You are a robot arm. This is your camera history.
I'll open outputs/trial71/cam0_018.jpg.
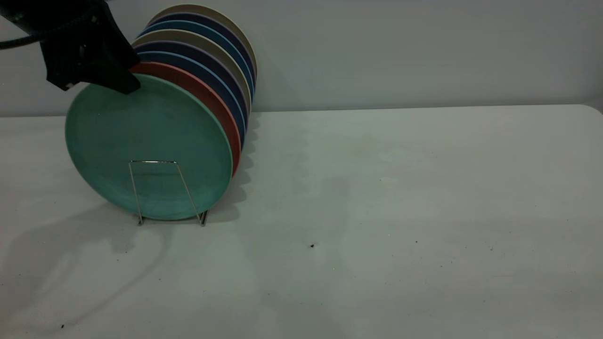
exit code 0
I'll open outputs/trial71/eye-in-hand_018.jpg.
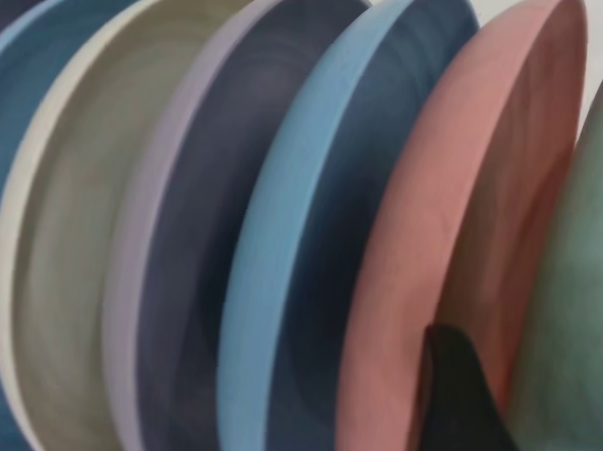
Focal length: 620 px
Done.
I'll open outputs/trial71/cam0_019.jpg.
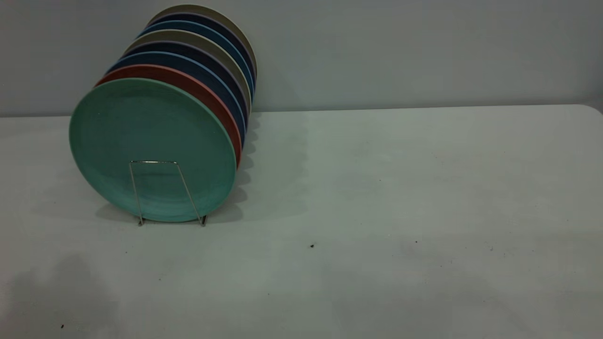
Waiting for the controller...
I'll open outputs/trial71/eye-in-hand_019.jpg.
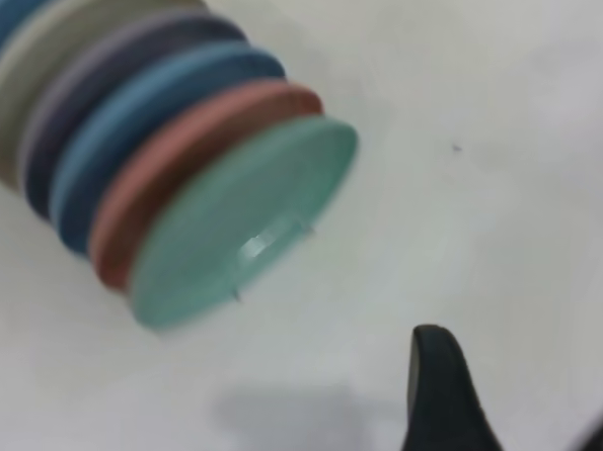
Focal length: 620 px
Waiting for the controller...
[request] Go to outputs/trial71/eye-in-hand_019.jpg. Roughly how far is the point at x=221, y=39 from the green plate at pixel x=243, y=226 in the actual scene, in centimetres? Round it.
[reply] 14
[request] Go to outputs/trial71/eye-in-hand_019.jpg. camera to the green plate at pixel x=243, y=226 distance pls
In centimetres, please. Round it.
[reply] 48
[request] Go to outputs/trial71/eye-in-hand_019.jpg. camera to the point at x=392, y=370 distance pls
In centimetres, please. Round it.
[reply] 51
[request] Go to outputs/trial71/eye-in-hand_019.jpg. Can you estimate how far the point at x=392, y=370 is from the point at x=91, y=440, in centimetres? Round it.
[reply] 25
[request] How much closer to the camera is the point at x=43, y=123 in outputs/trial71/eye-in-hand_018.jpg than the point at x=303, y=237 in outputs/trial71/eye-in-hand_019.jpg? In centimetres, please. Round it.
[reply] 36
